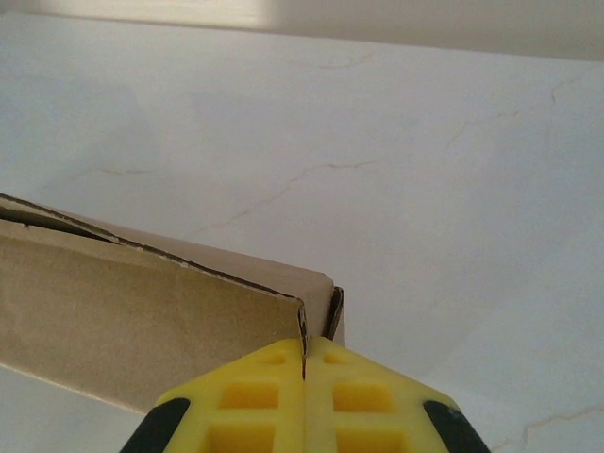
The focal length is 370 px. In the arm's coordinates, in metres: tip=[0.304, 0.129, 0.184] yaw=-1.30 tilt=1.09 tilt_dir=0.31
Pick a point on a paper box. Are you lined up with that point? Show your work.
Paper box: at (142, 316)
Going straight down, the gripper lands at: (325, 437)
Gap right in the picture ~ -0.056 m
Gap up in the picture ~ 0.021 m
Picture right, in the arm's axes = (cos(yaw), sin(yaw)) = (cos(-1.30), sin(-1.30)) = (0.267, -0.964)
Picture up, in the arm's axes = (-sin(yaw), cos(yaw)) = (0.964, 0.267)
Move = gap right * picture right + gap up * picture up = -0.056 * (0.267, -0.964) + 0.021 * (0.964, 0.267) = (0.005, 0.060) m
Target = tip + move = (0.304, 0.129) + (0.005, 0.060) = (0.309, 0.189) m
Length of the move = sqrt(0.005**2 + 0.060**2) = 0.060 m
Lined up (within 0.02 m)? 0.060 >= 0.02, so no
